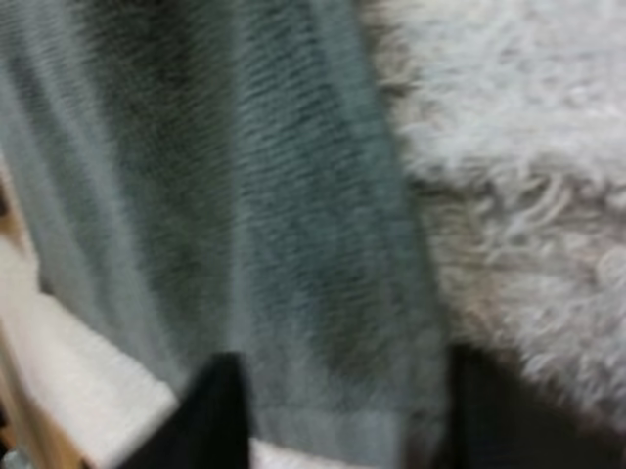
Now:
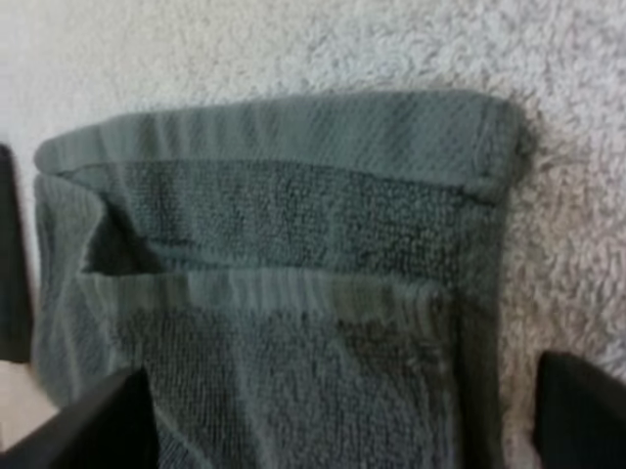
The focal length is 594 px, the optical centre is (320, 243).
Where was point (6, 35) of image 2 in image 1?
out of view
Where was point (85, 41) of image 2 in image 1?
out of view
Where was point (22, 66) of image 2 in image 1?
out of view
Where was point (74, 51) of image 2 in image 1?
out of view
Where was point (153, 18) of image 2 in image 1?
out of view
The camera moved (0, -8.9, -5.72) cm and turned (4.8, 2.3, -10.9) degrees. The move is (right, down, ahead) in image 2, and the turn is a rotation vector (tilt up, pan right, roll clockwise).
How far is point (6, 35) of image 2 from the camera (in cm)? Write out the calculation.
Same point in image 1: out of view, so can't triangulate
Estimated depth ≈ 31.7 cm
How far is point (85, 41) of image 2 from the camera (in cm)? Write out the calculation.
Same point in image 1: out of view, so can't triangulate
Estimated depth ≈ 24.5 cm
